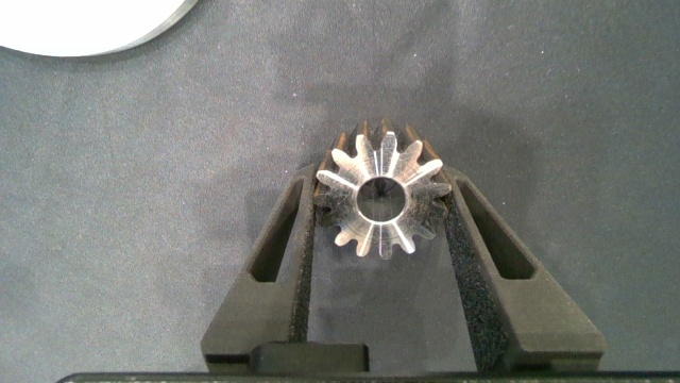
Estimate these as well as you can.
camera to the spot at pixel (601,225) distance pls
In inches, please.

The spot at pixel (601,225) has a depth from the camera of 5.0in.

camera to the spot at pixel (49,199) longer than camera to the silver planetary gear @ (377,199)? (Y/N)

Y

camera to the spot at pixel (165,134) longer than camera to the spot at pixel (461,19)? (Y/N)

Y

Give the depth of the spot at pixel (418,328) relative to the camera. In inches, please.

The spot at pixel (418,328) appears at a camera distance of 6.0in.

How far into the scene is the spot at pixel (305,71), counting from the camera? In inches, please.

The spot at pixel (305,71) has a depth from the camera of 4.6in.

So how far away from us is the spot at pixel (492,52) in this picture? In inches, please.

The depth at the spot at pixel (492,52) is 4.3in.

